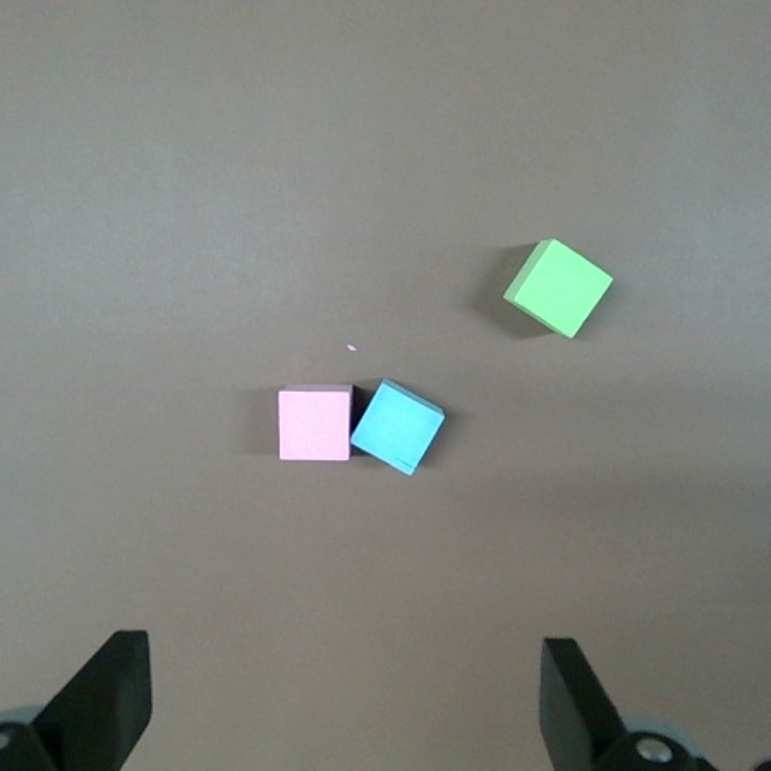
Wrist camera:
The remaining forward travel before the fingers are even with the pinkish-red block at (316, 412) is 406 millimeters.
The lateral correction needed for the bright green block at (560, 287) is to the right.
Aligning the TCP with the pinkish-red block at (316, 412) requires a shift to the left.
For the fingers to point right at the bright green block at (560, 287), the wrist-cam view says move up.
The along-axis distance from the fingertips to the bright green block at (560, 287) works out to 400 millimeters.
